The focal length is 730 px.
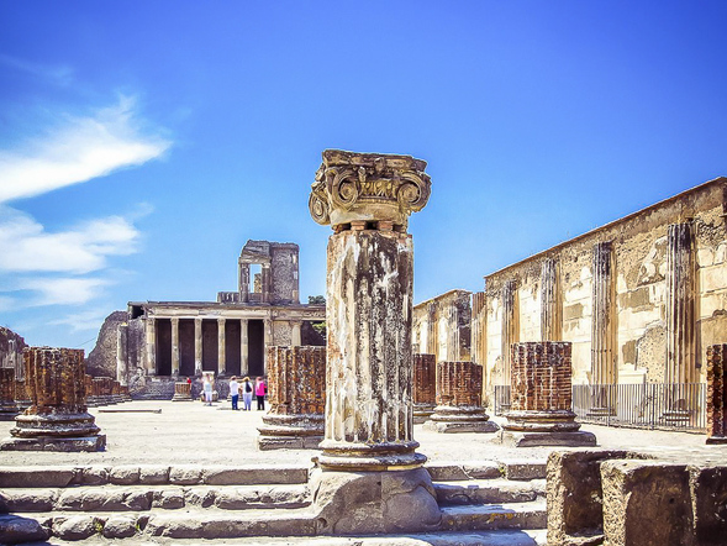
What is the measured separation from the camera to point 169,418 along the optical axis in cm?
2038

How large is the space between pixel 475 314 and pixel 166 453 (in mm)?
20934

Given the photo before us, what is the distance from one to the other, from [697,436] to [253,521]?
1005cm

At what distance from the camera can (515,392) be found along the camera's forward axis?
11251mm

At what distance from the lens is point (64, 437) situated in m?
9.90

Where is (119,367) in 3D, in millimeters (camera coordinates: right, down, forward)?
(-16266, 6288, 48690)

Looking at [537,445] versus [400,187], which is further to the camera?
[537,445]

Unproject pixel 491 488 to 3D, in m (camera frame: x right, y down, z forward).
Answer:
(1.27, 2.13, 7.20)

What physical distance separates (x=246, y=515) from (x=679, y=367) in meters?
12.5

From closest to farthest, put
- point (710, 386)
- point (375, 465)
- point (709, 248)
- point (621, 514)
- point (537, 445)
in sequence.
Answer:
point (621, 514)
point (375, 465)
point (710, 386)
point (537, 445)
point (709, 248)

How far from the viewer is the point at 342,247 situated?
6.85 metres

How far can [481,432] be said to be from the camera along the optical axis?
1388 centimetres

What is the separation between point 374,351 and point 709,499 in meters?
3.88

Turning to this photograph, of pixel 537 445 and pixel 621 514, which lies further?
pixel 537 445

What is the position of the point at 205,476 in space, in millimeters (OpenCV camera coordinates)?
(-1562, 2008, 7213)

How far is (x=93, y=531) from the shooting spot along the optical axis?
247 inches

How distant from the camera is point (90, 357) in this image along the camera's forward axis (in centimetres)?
5201

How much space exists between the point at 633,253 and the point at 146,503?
15155 millimetres

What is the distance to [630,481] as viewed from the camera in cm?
309

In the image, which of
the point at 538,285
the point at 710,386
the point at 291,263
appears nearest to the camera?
the point at 710,386

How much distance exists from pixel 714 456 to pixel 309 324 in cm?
4836

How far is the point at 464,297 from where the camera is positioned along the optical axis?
100ft

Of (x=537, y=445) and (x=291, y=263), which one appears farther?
(x=291, y=263)
